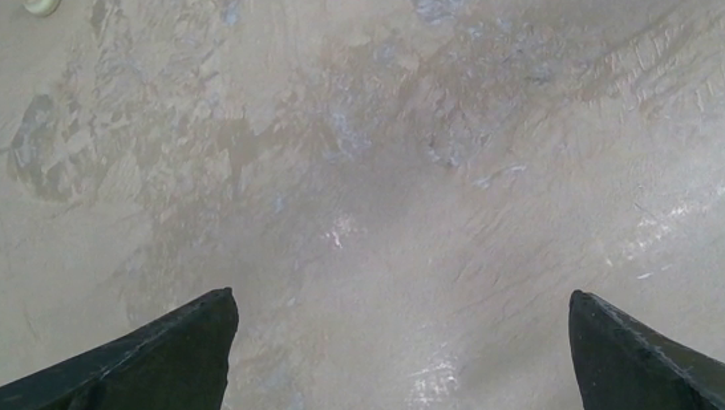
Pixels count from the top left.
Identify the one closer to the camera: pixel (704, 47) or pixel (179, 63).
Going with pixel (704, 47).
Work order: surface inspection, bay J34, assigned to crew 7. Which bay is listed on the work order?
The work order lists bay J34.
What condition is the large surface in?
Worn, patchy and scuffed
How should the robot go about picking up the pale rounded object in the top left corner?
Move the camera until the whole object is in view, then grip it gently by its sides.
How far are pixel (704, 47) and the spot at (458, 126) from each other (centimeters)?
Best guess: 12 cm.
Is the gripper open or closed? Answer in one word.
Open
